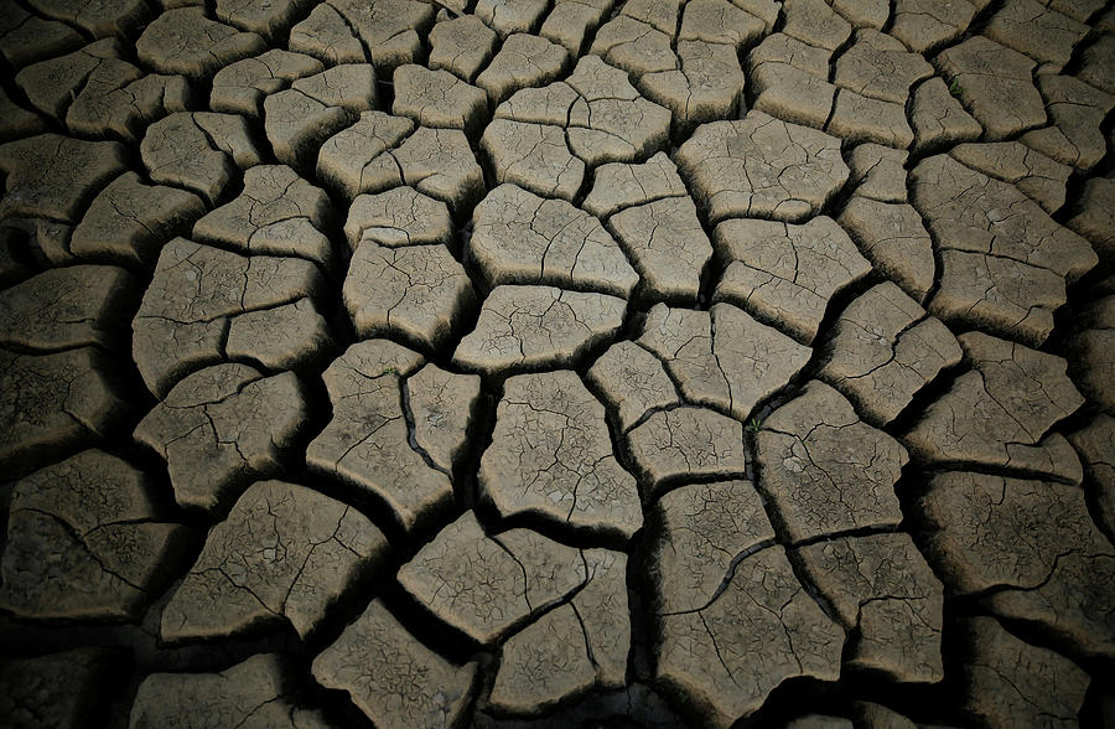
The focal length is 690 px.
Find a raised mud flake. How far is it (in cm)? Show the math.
Location: (273, 563)
Edges: (164, 620), (367, 518)
Size in the image = sqrt((367 - 164)^2 + (620 - 518)^2) = 227 px
Actual size ≈ 21.0 cm
Distance from the camera = focal length * actual size / size in the image = 690 * 21.0 / 227 = 63.8 cm
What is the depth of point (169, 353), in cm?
76.2
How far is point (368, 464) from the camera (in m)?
0.696
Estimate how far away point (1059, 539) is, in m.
0.687
